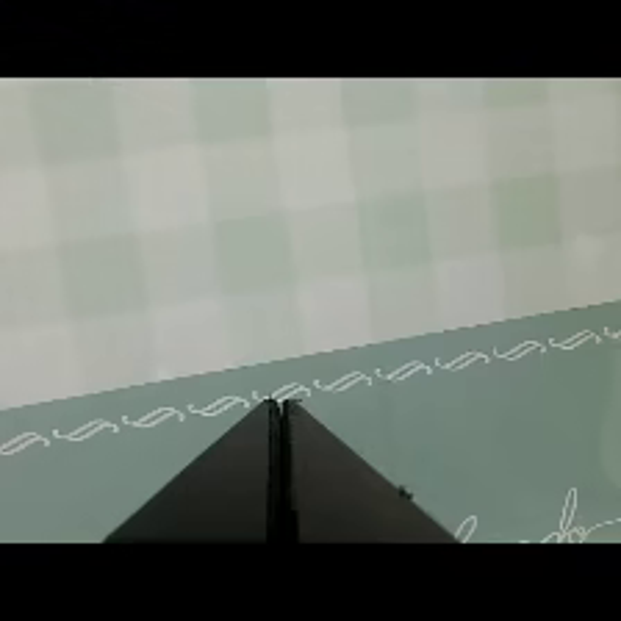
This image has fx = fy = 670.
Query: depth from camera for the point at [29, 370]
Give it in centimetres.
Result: 33.7 centimetres.
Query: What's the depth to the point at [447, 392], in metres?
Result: 0.377 metres.
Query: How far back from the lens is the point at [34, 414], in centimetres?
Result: 34.0 centimetres.
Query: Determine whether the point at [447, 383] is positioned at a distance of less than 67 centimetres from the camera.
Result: Yes.
